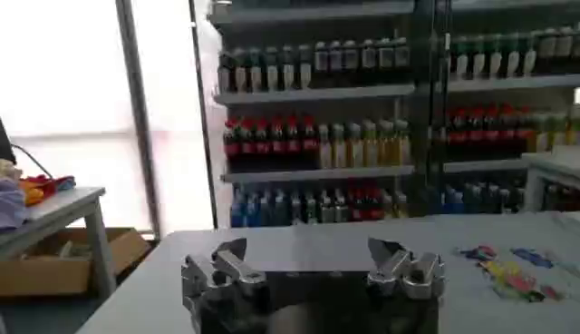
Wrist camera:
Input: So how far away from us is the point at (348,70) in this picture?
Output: Approx. 4.4 ft
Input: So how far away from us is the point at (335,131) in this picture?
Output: Approx. 4.5 ft
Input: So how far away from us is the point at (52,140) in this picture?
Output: Approx. 6.7 ft
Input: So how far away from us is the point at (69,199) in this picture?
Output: Approx. 3.1 ft
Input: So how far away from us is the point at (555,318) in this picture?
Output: Approx. 1.1 ft
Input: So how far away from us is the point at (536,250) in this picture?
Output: Approx. 1.6 ft
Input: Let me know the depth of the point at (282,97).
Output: Approx. 4.3 ft
